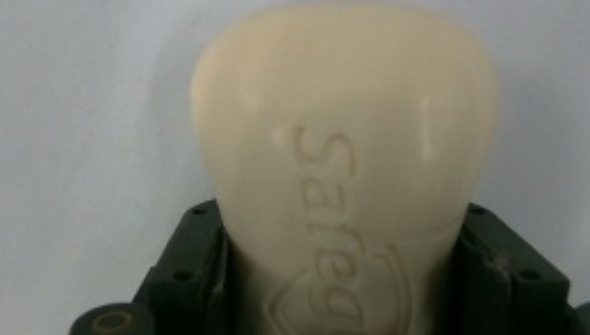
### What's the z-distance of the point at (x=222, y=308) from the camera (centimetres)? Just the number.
7.5

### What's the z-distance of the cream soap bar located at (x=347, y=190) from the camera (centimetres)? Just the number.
6.9

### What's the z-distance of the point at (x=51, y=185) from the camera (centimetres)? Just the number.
10.3

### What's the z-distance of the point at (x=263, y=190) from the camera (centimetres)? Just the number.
7.3

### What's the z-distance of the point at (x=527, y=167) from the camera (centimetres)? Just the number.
10.6

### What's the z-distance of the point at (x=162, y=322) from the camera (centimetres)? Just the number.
6.8

